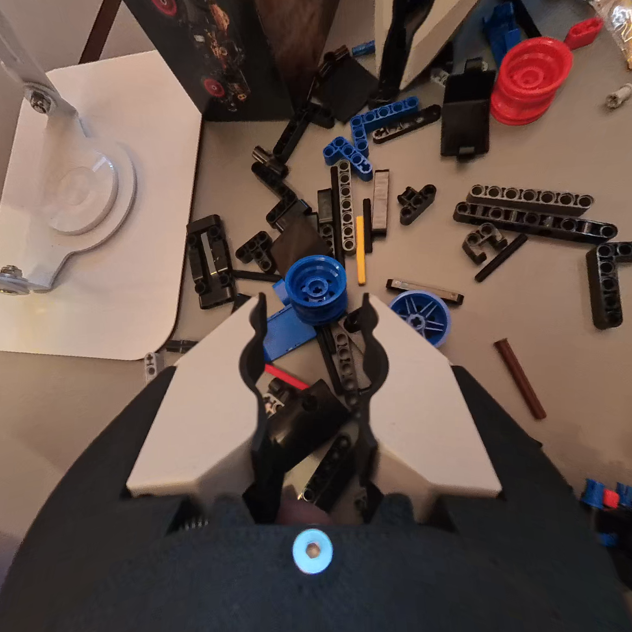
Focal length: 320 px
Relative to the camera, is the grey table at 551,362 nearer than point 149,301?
Yes
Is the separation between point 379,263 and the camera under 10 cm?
No
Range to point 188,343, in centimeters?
Around 18.8 cm
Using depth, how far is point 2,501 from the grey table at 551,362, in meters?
Around 0.339 m
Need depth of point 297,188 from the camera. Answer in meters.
Around 0.200 m
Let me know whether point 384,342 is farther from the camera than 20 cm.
No
